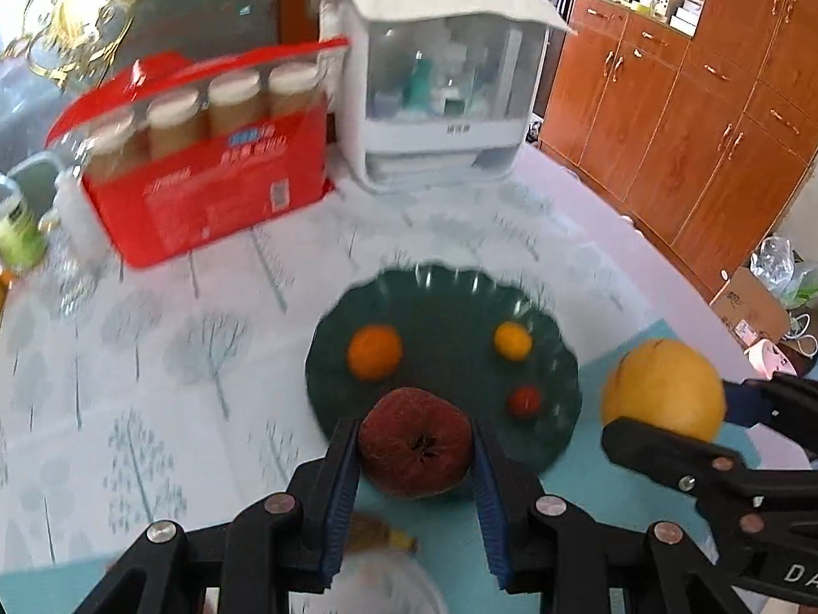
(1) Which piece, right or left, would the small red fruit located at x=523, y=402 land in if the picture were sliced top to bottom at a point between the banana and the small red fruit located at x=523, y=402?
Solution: right
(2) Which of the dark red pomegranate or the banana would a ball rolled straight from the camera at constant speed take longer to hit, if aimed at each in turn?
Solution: the banana
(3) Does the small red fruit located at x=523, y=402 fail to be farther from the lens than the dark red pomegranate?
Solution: no
